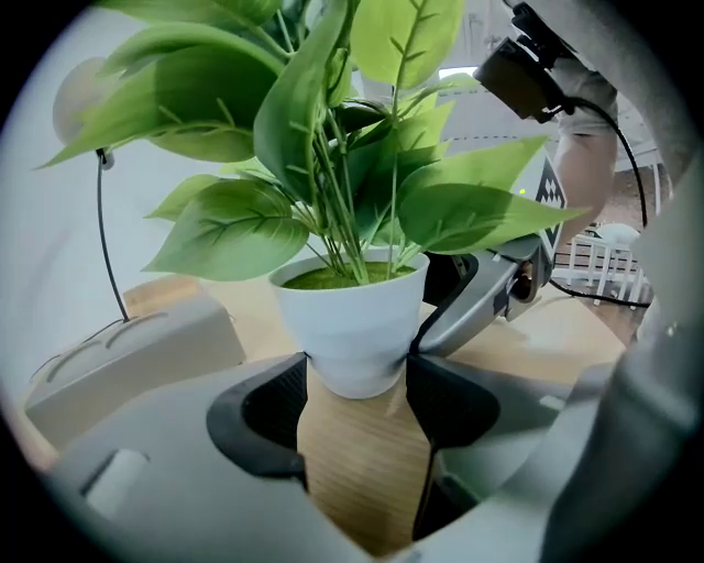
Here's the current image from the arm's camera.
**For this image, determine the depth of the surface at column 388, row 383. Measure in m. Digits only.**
0.110

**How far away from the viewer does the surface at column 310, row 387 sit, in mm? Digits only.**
106

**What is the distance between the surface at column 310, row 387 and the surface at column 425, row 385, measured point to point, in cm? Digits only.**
7.9

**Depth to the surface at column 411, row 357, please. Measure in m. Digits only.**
0.103

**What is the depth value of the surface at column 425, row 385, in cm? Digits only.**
9.0

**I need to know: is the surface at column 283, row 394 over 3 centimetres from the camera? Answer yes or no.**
Yes.

